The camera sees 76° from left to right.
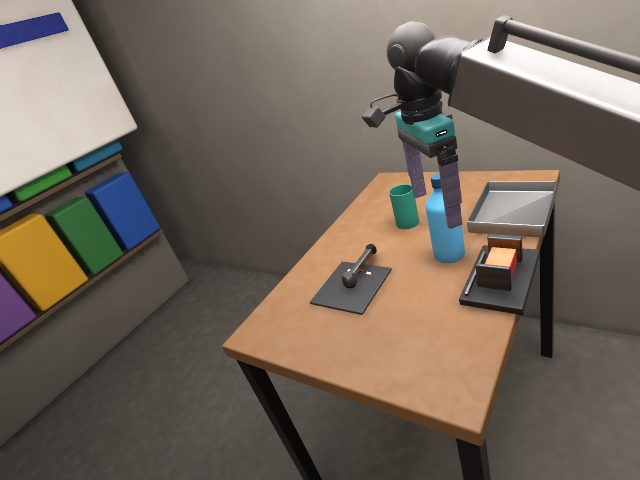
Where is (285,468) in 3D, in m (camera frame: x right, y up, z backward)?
(-0.127, -0.842, -1.518)

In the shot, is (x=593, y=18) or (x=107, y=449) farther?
(x=107, y=449)

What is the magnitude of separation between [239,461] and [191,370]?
2.096 ft

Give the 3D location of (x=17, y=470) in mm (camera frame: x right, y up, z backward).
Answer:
(-1373, -1046, -1870)

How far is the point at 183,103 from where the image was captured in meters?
2.144

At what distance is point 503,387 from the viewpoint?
5.063 ft

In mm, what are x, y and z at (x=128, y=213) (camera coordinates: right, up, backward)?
(-1086, 150, -2336)

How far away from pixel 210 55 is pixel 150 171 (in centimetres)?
110.0

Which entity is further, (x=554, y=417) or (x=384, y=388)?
(x=554, y=417)

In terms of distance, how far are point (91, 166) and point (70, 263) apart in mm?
519

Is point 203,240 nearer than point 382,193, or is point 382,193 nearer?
point 382,193

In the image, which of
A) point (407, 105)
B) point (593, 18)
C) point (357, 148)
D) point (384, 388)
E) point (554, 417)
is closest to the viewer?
point (407, 105)

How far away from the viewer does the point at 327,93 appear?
1.660 m

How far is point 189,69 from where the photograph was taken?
1981 millimetres

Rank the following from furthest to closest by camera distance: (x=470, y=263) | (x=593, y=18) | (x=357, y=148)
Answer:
(x=357, y=148)
(x=593, y=18)
(x=470, y=263)

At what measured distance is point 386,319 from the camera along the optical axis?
0.904 meters

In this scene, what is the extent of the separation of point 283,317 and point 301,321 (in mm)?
55

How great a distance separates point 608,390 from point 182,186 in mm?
2363

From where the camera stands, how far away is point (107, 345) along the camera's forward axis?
2400mm

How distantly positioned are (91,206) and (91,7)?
3.301 ft

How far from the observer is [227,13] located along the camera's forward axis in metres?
1.688

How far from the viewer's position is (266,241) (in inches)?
97.12

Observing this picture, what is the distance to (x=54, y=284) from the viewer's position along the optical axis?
6.736 ft
